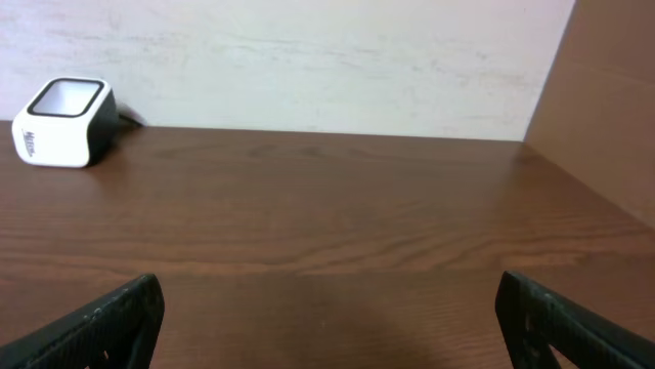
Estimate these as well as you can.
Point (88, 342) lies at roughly 6.6 centimeters from the camera.
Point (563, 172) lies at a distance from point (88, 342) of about 70.2 centimeters.
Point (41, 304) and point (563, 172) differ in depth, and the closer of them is point (41, 304).
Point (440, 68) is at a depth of 59.7 centimeters.
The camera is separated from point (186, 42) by 51.3 centimeters.
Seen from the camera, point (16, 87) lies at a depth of 50.8 centimeters.
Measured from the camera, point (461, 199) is 47.1 centimeters away.
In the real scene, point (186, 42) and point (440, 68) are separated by 43.2 centimeters, point to point.
